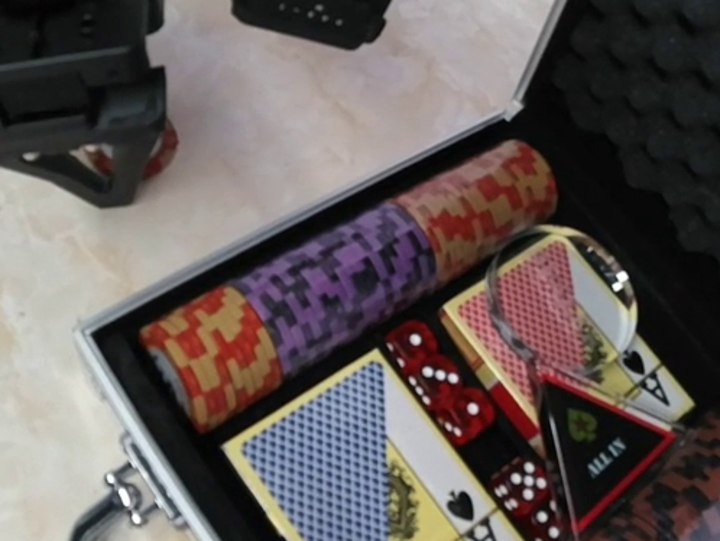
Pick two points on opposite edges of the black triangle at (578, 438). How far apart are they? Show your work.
Physical size ≈ 4.3 cm
Opposite edges: (544, 403), (628, 488)
Size in the image = √((628 − 544)² + (488 − 403)²) = 120 px
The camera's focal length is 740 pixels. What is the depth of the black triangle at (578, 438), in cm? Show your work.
Depth = focal length × physical size ÷ size in the image = 740 × 4.3 ÷ 120 = 26.5 cm
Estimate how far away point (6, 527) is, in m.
0.223
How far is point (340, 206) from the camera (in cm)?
27.4
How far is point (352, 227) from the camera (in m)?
0.259
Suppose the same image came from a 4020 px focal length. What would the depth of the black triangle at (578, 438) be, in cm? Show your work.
Depth = focal length × physical size ÷ size in the image = 4020 × 4.3 ÷ 120 = 144.1 cm
